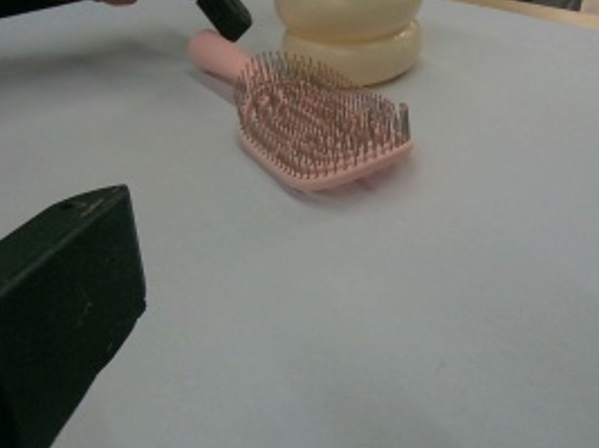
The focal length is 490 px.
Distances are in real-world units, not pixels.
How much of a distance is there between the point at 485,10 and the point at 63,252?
1.543 feet

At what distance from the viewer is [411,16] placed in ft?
1.031

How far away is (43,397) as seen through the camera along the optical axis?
0.066 m

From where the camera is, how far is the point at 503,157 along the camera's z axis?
0.245 metres

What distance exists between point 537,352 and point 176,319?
0.130 meters

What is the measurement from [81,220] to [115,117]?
29.0 centimetres

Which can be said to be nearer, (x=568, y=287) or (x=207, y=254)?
(x=568, y=287)

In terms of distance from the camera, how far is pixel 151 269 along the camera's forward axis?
215mm

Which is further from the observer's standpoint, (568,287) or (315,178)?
(315,178)

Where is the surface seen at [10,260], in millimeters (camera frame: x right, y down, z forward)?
(-36, 5, 64)

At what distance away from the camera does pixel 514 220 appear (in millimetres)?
206

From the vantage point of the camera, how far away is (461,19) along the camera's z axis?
1.397 ft

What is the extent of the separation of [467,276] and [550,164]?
0.094m

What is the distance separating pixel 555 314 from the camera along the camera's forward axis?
0.541 ft

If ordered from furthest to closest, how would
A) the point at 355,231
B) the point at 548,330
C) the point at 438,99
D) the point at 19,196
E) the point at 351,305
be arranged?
the point at 438,99 → the point at 19,196 → the point at 355,231 → the point at 351,305 → the point at 548,330

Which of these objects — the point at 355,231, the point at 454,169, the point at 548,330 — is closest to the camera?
the point at 548,330

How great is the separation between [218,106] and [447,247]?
199 mm

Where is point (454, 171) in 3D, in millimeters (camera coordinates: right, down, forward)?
(79, -27, 242)

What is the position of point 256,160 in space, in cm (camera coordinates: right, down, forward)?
(-2.3, -3.6, 27.4)

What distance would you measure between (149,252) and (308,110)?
116 mm

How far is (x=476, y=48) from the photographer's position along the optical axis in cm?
36.8

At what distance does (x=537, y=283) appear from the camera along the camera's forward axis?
0.580 feet

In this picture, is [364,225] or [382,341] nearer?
[382,341]
